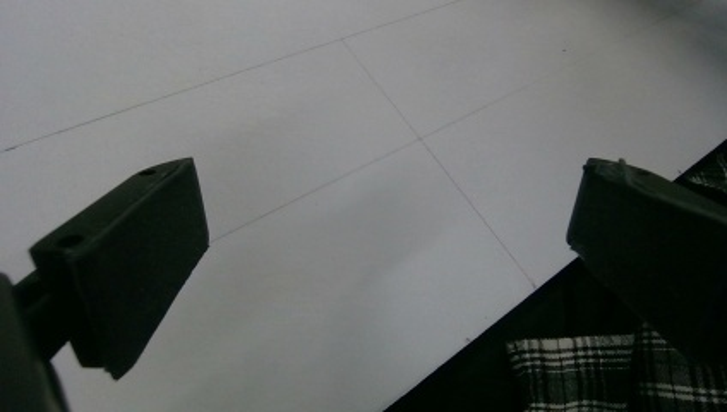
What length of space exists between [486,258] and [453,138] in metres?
0.078

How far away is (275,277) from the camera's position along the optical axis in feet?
0.584

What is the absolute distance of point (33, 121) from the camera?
0.192 metres

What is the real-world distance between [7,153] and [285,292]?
0.504ft

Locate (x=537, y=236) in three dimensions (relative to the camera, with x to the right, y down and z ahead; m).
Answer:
(0.100, 0.017, 0.213)

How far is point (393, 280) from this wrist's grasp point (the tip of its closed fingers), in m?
0.090

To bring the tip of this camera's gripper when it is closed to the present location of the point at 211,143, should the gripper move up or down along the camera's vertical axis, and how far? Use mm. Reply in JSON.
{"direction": "up", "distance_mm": 30}

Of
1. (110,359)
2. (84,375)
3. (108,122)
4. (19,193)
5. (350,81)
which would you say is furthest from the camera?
(350,81)

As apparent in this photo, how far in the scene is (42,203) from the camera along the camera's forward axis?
174 mm

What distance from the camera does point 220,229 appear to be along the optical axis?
0.602ft

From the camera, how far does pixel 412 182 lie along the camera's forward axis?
214 mm

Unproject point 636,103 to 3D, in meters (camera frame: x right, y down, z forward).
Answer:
(0.205, -0.077, 0.277)

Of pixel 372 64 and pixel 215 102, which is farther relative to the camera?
pixel 372 64

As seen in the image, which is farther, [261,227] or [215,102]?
[215,102]

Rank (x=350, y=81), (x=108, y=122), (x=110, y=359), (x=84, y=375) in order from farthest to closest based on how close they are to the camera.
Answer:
(x=350, y=81), (x=108, y=122), (x=84, y=375), (x=110, y=359)

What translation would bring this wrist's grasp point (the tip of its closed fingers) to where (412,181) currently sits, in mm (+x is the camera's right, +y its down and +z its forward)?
(23, -10, 107)

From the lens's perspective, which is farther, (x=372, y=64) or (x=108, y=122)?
(x=372, y=64)

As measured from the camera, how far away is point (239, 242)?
182 millimetres

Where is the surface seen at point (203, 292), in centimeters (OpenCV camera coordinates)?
(-7.3, 3.9, 16.9)

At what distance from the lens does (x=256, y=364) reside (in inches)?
6.30

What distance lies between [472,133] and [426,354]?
0.455ft

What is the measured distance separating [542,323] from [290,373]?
0.147 meters

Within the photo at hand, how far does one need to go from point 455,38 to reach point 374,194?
0.149 meters

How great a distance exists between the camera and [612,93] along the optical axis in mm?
277

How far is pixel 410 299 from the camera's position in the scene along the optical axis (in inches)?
7.25

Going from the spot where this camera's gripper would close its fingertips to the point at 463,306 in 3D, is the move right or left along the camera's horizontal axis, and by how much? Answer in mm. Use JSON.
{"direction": "right", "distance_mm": 46}

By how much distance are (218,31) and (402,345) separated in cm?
22.1
